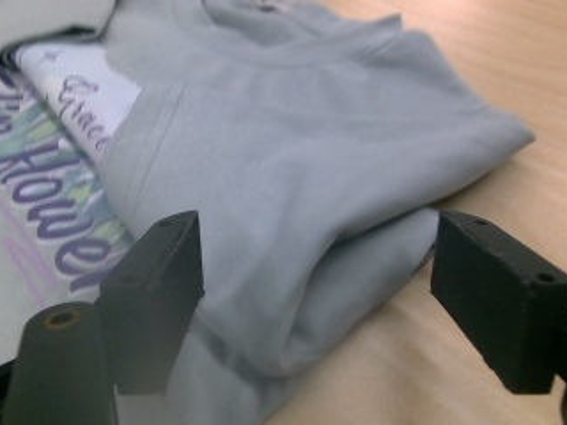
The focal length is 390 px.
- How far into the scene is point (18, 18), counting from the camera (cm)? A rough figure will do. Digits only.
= 21
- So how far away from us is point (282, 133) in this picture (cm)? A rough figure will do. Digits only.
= 16
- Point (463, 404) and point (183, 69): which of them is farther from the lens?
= point (183, 69)
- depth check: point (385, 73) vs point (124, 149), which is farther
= point (385, 73)
